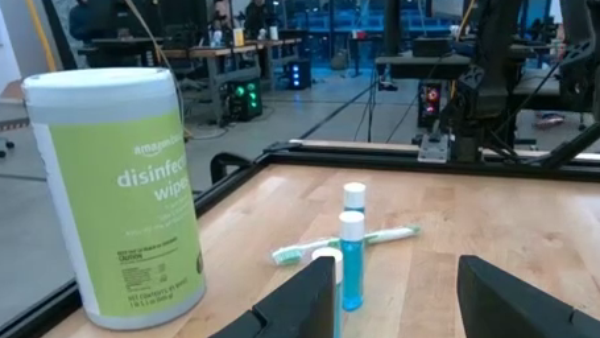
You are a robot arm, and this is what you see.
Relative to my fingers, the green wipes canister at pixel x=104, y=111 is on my left.
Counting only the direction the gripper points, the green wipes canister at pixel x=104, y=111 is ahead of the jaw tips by 0.216 meters.
